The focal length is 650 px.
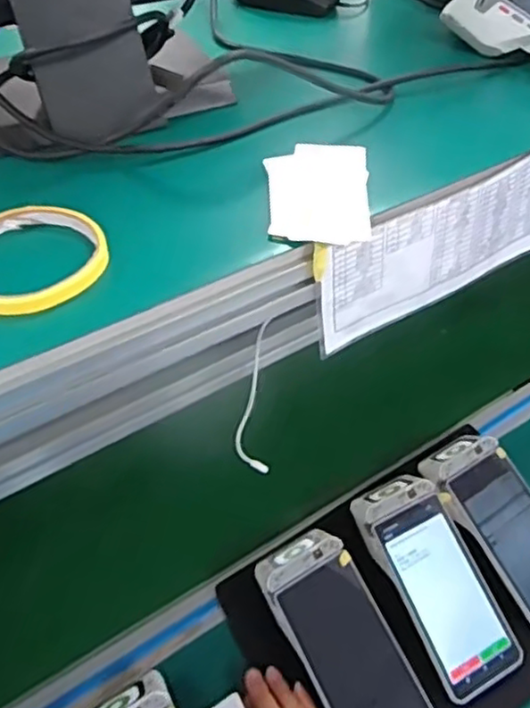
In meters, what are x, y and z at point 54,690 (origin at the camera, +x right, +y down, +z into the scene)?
(-0.193, 0.312, 0.702)

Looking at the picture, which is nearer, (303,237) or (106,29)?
(303,237)

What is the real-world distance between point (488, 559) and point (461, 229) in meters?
0.362

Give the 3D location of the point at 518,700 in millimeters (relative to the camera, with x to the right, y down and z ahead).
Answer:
(241, 322, 639)

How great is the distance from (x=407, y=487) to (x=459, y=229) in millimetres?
313

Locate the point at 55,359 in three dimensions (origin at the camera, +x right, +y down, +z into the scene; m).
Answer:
(-0.115, 0.000, 0.390)

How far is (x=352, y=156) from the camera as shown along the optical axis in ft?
1.582

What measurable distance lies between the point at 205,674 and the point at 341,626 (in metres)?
0.135

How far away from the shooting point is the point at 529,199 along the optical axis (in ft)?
1.730

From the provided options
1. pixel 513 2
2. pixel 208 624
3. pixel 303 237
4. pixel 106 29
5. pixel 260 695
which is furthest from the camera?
pixel 208 624

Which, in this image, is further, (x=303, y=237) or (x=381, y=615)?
(x=381, y=615)

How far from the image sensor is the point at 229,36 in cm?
62.3

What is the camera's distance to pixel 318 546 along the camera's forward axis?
2.197 ft

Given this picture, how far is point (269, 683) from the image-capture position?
2.134 ft

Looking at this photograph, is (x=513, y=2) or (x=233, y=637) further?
(x=233, y=637)

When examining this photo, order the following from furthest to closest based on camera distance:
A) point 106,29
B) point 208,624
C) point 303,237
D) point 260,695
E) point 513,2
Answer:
point 208,624 → point 260,695 → point 513,2 → point 106,29 → point 303,237

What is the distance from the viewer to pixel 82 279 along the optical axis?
407mm

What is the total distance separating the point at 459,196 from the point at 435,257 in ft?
0.175

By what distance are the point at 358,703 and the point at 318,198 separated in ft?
1.488

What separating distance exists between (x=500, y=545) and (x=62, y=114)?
57.5 centimetres

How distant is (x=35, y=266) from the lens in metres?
0.435

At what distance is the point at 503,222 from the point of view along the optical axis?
0.524 m

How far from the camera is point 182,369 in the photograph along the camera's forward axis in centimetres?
60.9
